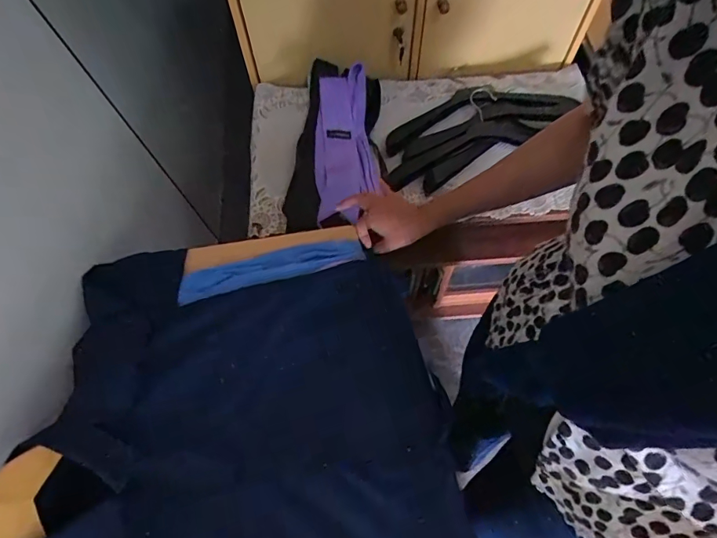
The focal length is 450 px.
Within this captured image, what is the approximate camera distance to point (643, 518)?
1.230 feet

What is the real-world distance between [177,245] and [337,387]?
2.332 ft

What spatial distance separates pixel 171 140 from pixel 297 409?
2.085 ft

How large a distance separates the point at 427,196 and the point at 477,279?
55.2 centimetres

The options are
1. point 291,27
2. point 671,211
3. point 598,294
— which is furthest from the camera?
point 291,27

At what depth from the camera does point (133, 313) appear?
633 millimetres

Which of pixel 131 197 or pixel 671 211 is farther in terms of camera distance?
pixel 131 197

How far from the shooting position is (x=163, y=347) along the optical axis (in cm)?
61.6

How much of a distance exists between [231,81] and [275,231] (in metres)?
0.295

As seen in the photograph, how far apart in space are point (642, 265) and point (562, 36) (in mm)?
943

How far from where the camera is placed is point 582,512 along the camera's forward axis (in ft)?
1.384

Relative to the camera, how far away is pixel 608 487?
1.227ft

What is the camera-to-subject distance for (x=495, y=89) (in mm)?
983

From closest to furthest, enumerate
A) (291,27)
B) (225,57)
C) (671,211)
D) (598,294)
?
(671,211) < (598,294) < (225,57) < (291,27)

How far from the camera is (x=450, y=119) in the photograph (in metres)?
0.927

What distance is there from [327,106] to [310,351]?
47.4 cm

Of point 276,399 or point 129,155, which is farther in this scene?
point 129,155

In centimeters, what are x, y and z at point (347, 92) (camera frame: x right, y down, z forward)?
(-2.1, -34.7, 88.5)

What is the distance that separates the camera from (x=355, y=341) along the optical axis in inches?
26.23

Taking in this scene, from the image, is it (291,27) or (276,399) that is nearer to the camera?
(276,399)

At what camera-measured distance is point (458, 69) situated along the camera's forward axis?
3.353ft

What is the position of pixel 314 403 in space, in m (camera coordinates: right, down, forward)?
(-0.062, 0.189, 0.633)

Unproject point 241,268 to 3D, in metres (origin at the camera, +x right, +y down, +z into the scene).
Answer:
(-0.180, -0.001, 0.693)
